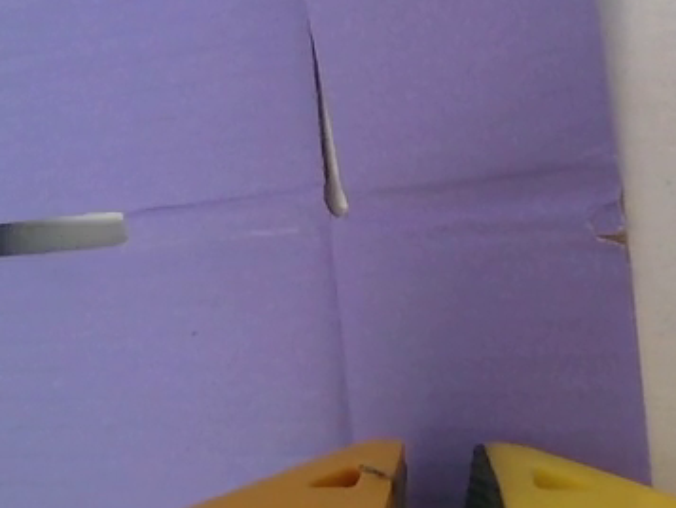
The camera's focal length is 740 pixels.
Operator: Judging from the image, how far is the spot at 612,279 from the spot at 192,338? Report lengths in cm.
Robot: 6.2
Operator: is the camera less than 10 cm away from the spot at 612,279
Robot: yep
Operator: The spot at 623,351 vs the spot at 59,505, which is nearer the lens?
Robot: spot at 623,351
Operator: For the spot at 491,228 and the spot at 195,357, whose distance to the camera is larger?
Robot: spot at 195,357
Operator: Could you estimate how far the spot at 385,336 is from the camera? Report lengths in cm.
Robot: 9.6
